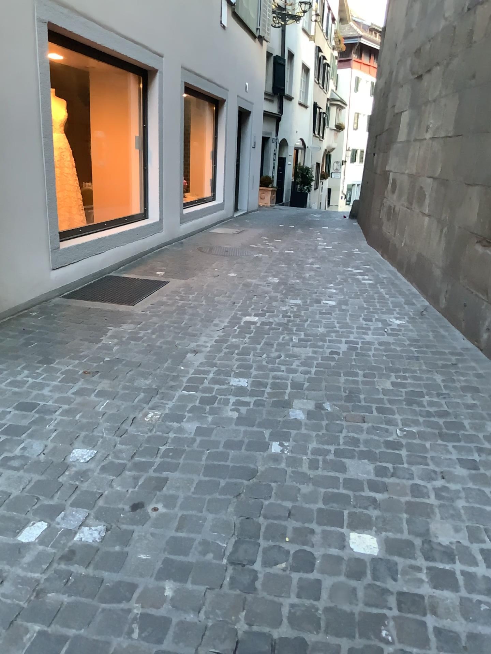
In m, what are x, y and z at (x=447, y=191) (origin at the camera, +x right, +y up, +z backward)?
(1.68, 1.06, -4.50)

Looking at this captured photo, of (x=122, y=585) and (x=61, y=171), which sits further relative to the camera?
(x=61, y=171)

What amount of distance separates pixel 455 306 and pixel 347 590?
2.94 meters

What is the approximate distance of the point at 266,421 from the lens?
2584mm

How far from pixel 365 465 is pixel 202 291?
2.96 meters

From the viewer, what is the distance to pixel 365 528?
1.84 metres

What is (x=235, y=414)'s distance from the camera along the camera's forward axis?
2.66 metres

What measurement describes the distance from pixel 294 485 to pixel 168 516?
19.2 inches

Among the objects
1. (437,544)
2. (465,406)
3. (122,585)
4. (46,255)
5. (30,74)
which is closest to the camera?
(122,585)

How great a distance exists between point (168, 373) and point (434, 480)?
1578 mm

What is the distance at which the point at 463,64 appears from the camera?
4383 millimetres

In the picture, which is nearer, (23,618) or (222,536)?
(23,618)

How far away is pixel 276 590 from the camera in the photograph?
5.21 ft

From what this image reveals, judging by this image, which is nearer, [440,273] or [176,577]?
[176,577]

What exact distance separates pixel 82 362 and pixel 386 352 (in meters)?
1.87

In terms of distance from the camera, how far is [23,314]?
400 cm

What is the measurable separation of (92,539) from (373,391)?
166 centimetres

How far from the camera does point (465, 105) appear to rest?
4.28 meters

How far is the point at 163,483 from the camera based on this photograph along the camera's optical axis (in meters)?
2.11

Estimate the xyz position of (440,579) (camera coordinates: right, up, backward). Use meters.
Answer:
(0.59, -0.78, -1.63)

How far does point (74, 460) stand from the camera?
7.29ft

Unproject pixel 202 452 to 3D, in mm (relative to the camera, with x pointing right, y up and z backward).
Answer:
(-182, -566, -2324)

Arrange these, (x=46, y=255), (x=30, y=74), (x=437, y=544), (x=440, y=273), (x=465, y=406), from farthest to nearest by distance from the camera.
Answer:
(x=440, y=273) > (x=46, y=255) > (x=30, y=74) > (x=465, y=406) > (x=437, y=544)
